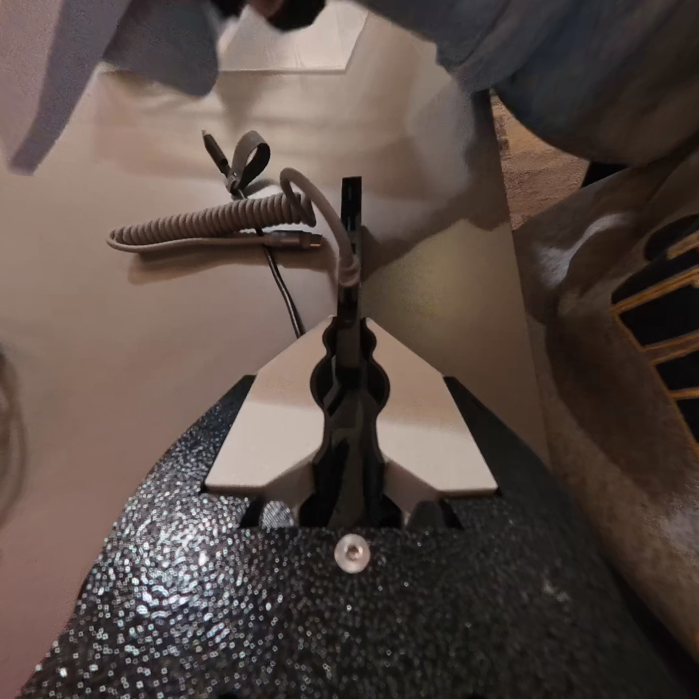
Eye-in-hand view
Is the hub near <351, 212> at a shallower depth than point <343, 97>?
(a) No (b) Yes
b

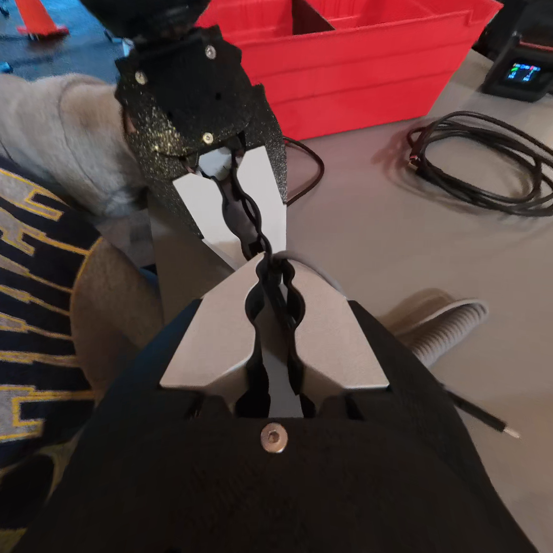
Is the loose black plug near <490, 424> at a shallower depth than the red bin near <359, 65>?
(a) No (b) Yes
b

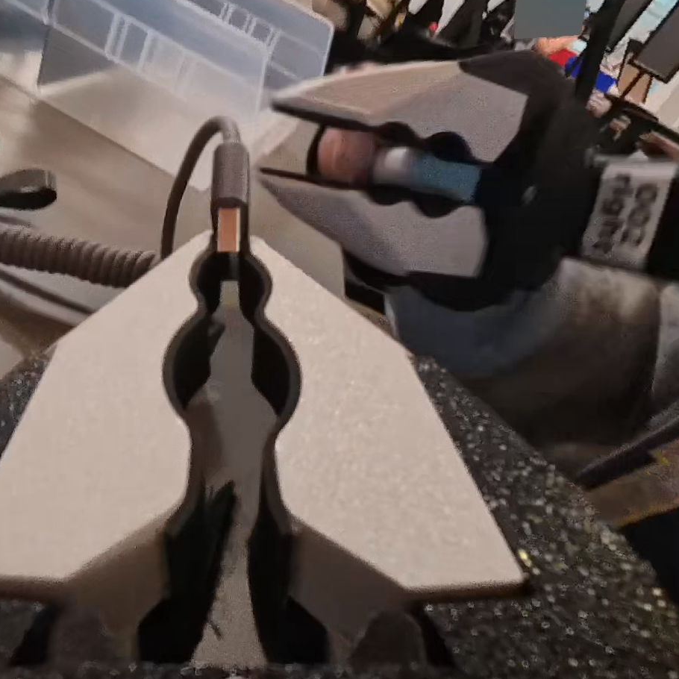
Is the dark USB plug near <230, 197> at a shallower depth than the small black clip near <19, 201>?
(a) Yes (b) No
a

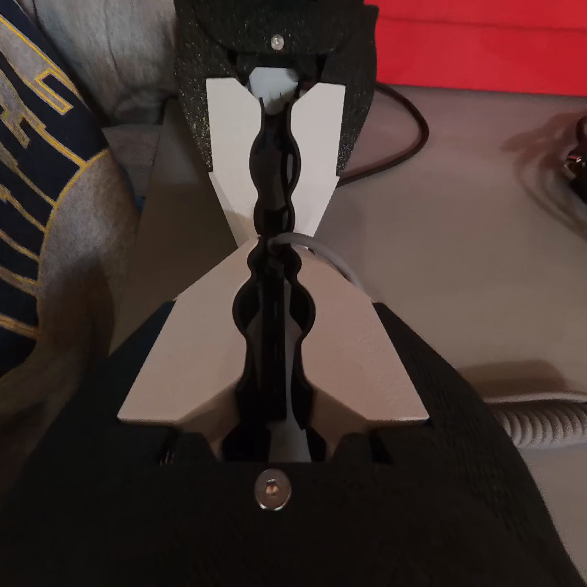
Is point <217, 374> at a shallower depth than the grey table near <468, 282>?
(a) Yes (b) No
a

